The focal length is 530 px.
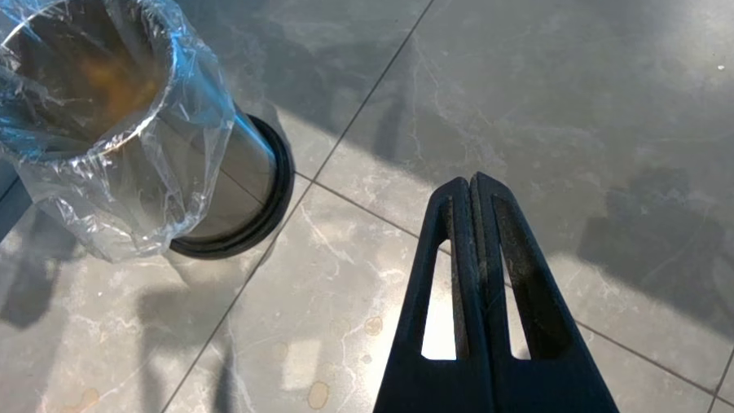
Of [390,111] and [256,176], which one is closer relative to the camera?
[256,176]

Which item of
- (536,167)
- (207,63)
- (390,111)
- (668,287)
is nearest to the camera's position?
(207,63)

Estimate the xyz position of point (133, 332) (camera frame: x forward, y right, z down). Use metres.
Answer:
(0.760, -0.320, 0.176)

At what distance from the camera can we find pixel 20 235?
2.764 ft

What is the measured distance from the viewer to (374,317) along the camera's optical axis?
0.697 meters

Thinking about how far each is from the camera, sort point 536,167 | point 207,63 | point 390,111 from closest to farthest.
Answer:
1. point 207,63
2. point 536,167
3. point 390,111

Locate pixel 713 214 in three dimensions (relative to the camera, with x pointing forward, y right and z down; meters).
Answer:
(0.645, 0.461, 0.011)

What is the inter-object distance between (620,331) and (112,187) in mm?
595

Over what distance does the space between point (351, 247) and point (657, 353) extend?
16.58 inches

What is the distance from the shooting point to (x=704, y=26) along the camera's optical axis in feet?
2.399

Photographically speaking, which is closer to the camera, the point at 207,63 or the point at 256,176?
the point at 207,63

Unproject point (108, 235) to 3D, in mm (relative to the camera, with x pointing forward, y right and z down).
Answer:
(557, -257, 29)

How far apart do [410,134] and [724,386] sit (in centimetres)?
52.7

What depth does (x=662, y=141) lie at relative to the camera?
690 mm

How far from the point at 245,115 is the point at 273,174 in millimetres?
114

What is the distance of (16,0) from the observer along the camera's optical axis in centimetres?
57.1

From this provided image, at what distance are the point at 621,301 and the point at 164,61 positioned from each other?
0.599 m

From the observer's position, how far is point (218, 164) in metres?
0.593

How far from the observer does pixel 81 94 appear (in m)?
0.618

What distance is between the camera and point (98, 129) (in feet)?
2.107

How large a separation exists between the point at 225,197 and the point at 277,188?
3.99 inches

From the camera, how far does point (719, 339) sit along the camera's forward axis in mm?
598

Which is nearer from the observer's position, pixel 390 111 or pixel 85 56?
pixel 85 56
